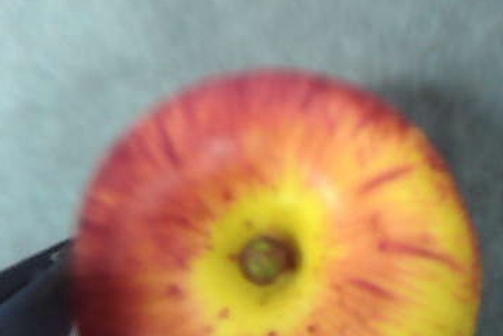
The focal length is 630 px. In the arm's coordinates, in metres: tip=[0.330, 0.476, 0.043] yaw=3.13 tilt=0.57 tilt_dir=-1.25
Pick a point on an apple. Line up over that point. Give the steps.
Apple: pixel (275, 270)
Spot straight below the gripper: (315, 255)
Offset right in the image ≈ 0.002 m
Offset up in the image ≈ -0.001 m
Image right, in the arm's axes = (cos(yaw), sin(yaw)) = (cos(3.13), sin(3.13)) = (-1.000, 0.012)
Image up, in the arm's axes = (-sin(yaw), cos(yaw)) = (-0.012, -1.000)
Move = offset right · image right + offset up · image up = 0.002 · (-1.000, 0.012) + (-0.001) · (-0.012, -1.000) = (-0.002, 0.001) m
Target = tip + move = (0.330, 0.476) + (-0.002, 0.001) = (0.328, 0.477) m
Distance to move = √((-0.002)² + 0.001²) = 0.002 m
Lined up before the move (within 0.02 m)? 0.002 < 0.02, so yes
